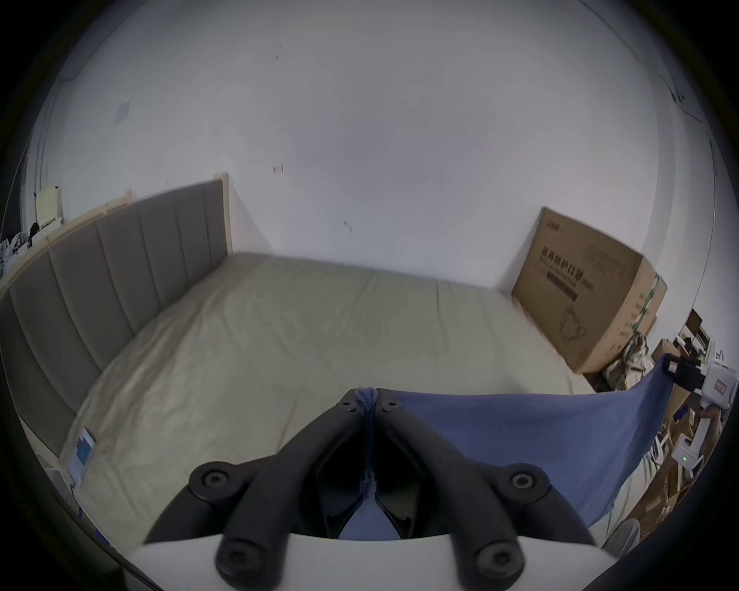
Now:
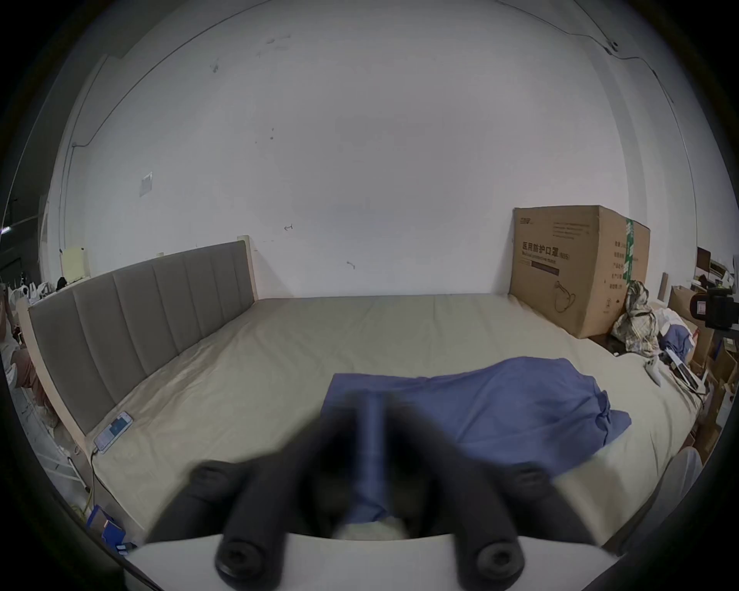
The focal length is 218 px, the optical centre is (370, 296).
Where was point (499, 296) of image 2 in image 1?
[502, 295]
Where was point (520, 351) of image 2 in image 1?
[524, 383]
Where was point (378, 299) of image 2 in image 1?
[374, 274]
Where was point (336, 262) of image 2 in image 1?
[330, 220]
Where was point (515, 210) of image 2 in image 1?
[544, 210]
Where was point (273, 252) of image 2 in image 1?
[255, 198]
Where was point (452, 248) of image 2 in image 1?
[468, 232]
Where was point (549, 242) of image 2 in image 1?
[575, 261]
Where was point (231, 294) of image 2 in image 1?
[199, 249]
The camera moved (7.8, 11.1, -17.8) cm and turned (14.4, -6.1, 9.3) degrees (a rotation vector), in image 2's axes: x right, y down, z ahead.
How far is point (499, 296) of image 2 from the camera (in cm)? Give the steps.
Same point in image 1: (502, 295)
Lens distortion: too large to triangulate
Depth by eye ≈ 106.8 cm
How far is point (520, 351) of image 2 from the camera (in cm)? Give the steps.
Same point in image 1: (524, 383)
Lens distortion: too large to triangulate
Depth by eye ≈ 55.6 cm
